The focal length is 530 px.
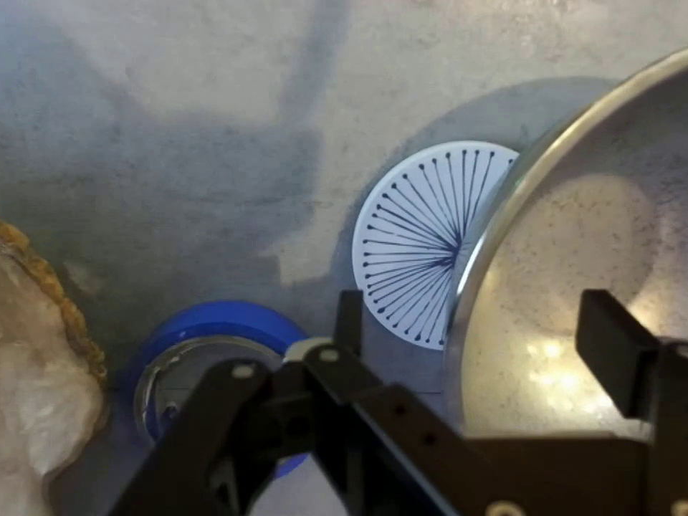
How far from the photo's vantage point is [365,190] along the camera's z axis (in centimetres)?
24.3

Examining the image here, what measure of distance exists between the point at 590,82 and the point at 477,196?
2.74 inches

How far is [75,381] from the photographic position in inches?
8.89

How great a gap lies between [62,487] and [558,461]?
0.295 meters

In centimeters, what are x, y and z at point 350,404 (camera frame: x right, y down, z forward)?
(0.1, 2.7, 9.6)

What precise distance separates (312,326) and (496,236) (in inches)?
5.51

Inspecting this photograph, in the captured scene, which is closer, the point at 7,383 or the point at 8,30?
the point at 8,30

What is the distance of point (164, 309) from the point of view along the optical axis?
0.260m

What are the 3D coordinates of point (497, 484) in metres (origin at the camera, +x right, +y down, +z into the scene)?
(0.022, 0.032, 0.073)

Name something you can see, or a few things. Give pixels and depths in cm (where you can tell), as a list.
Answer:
- bowl (630, 208): 24.5 cm
- blue ring (228, 316)
- white perforated disc (408, 251): 24.5 cm

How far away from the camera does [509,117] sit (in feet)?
0.761

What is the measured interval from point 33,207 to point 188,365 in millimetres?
101

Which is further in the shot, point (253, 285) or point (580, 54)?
point (253, 285)

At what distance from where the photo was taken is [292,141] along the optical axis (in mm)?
236

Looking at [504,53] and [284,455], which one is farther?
[504,53]

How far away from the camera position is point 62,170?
0.781ft

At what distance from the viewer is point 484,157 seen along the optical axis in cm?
23.1

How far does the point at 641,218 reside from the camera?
0.810 feet
